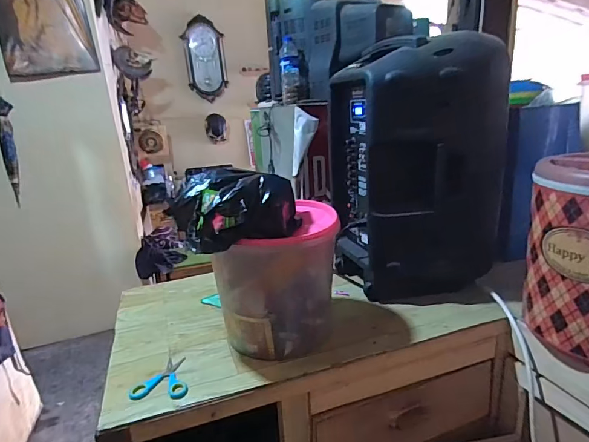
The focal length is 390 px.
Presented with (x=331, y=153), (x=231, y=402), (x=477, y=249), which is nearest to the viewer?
(x=231, y=402)

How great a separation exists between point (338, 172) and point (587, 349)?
626mm

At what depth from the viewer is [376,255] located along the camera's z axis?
0.886 metres

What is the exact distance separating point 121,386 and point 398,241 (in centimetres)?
61.3

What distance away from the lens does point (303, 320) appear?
723 millimetres

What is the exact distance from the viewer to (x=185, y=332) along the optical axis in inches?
32.97

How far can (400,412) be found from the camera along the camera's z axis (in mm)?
761

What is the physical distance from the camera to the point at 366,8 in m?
1.273

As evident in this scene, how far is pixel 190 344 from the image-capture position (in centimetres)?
79.3

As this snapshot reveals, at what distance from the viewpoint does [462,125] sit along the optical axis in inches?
32.04

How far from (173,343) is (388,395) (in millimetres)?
437

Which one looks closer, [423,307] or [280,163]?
[423,307]

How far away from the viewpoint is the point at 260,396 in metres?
0.662

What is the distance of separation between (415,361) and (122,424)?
0.520 meters

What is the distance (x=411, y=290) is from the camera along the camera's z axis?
898 millimetres

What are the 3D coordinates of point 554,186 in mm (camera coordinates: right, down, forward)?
(433, -58, 654)

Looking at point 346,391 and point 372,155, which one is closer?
point 346,391

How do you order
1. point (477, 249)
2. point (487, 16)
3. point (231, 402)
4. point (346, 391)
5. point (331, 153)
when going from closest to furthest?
point (231, 402) < point (346, 391) < point (477, 249) < point (331, 153) < point (487, 16)

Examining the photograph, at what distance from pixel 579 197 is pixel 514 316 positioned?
0.309m

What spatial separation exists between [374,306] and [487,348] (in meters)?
0.248

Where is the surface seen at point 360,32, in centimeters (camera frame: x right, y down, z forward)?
(21.7, -62.4, 130.4)

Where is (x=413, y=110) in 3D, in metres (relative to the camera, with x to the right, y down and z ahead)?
(0.244, -0.225, 0.802)

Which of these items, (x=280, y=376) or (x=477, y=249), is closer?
(x=280, y=376)
